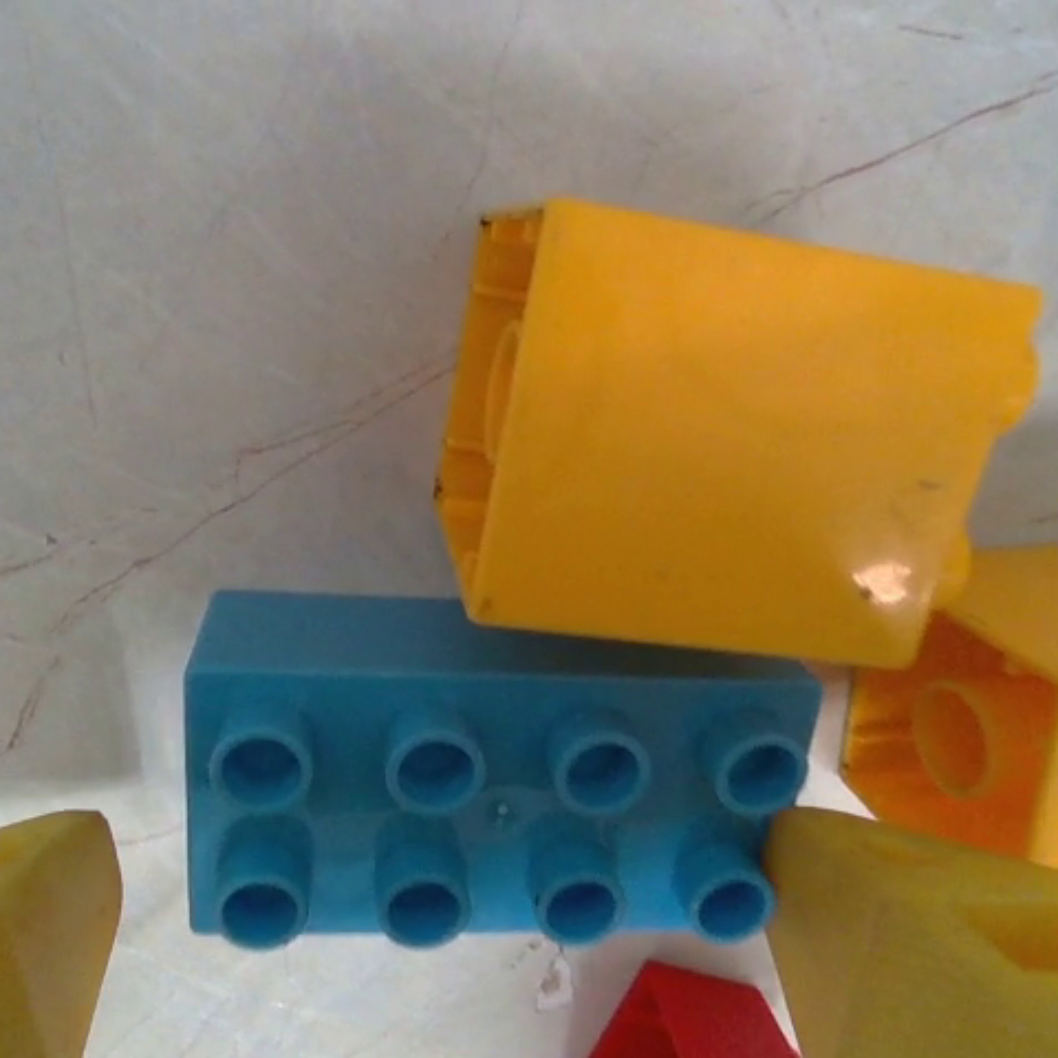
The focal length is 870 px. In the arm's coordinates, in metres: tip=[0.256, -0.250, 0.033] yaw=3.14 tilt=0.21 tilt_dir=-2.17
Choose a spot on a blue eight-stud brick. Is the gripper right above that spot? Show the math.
Blue eight-stud brick: pixel (499, 805)
Spot straight below the gripper: (437, 859)
Offset right in the image ≈ 0.005 m
Offset up in the image ≈ 0.009 m
Image right, in the arm's axes = (cos(yaw), sin(yaw)) = (cos(3.14), sin(3.14)) = (-1.000, 0.002)
Image up, in the arm's axes = (-sin(yaw), cos(yaw)) = (-0.002, -1.000)
Move = offset right × image right + offset up × image up = 0.005 × (-1.000, 0.002) + 0.009 × (-0.002, -1.000) = (-0.005, -0.009) m
Goal = tip + move = (0.256, -0.250) + (-0.005, -0.009) = (0.251, -0.259) m
Length of the move = √((-0.005)² + (-0.009)²) = 0.010 m
Lined up (within 0.02 m)? 0.010 < 0.02, so yes
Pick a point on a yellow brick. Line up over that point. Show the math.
Yellow brick: pixel (741, 463)
Spot straight below the gripper: (437, 859)
Offset right in the image ≈ 0.020 m
Offset up in the image ≈ 0.046 m
Image right, in the arm's axes = (cos(yaw), sin(yaw)) = (cos(3.14), sin(3.14)) = (-1.000, 0.002)
Image up, in the arm's axes = (-sin(yaw), cos(yaw)) = (-0.002, -1.000)
Move = offset right × image right + offset up × image up = 0.020 × (-1.000, 0.002) + 0.046 × (-0.002, -1.000) = (-0.020, -0.046) m
Goal = tip + move = (0.256, -0.250) + (-0.020, -0.046) = (0.236, -0.296) m
Length of the move = √((-0.020)² + (-0.046)²) = 0.050 m
Lined up already (within 0.02 m)? 0.050 ≥ 0.02, so no
